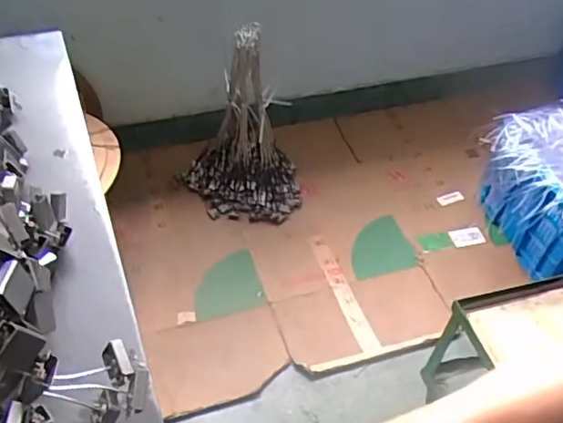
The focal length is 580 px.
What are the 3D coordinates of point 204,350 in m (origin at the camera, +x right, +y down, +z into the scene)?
(-0.190, 0.343, 1.441)

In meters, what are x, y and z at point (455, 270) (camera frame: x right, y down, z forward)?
(0.497, 0.168, 1.673)

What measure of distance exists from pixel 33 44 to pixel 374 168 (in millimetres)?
1288

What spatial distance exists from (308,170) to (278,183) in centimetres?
14.4

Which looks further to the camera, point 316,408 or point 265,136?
point 265,136

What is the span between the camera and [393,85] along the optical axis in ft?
6.867

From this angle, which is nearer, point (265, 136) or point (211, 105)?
point (265, 136)

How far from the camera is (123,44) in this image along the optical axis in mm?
1724

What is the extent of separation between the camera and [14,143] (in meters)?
0.749

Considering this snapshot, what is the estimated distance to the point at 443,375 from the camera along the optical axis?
1.297 metres

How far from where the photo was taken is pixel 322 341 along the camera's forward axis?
148.4 centimetres

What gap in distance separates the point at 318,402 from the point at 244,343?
234mm

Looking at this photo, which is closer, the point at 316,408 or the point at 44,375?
the point at 44,375

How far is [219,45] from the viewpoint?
5.505 ft

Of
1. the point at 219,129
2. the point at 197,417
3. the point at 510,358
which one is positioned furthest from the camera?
the point at 219,129

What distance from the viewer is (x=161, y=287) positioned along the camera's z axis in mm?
1548

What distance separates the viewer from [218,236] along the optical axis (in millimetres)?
1756

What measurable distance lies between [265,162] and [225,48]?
1.157ft

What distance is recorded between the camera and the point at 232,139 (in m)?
1.828

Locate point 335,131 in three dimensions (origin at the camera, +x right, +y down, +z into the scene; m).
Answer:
(0.191, -0.280, 2.055)

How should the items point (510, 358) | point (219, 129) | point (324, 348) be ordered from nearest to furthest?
1. point (510, 358)
2. point (324, 348)
3. point (219, 129)

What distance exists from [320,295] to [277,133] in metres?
0.645

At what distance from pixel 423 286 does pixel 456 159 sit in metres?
0.550
